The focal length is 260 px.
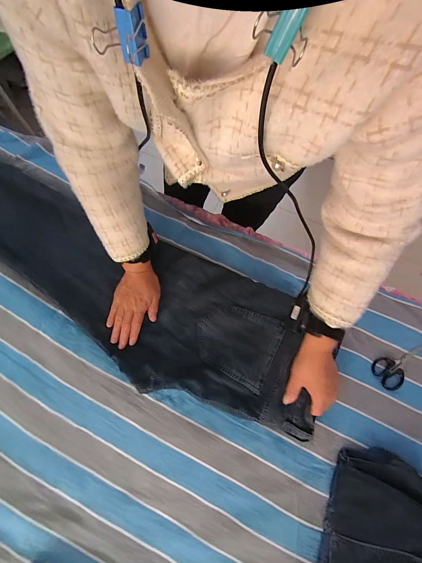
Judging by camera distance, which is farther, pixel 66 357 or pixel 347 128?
pixel 66 357

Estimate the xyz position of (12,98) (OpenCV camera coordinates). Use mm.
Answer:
(-1075, -991, 1410)

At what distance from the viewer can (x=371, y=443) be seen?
0.52 meters

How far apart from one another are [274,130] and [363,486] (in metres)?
0.58

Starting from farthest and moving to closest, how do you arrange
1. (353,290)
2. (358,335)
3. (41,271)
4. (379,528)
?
(41,271) → (358,335) → (379,528) → (353,290)

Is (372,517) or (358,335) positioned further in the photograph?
(358,335)

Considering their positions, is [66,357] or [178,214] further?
[178,214]

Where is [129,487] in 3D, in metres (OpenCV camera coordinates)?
(-0.150, 0.375, 0.485)

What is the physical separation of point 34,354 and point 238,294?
43.9cm

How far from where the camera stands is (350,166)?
0.29m

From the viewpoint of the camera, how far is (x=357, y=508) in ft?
1.49

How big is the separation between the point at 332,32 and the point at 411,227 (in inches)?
10.23

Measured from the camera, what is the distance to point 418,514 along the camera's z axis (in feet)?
1.42

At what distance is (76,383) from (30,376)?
104 mm

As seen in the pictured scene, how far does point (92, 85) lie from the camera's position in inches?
10.82

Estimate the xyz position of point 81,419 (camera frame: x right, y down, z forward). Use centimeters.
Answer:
(-25.5, 27.2, 52.0)

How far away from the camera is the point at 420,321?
581mm

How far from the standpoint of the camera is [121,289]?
0.57 m

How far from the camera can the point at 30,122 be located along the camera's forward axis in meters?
1.49

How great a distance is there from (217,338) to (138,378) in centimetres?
17.5

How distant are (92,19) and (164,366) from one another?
49.6 centimetres

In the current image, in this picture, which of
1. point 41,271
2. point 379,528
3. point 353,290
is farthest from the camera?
point 41,271

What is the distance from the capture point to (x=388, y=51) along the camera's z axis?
0.17 meters
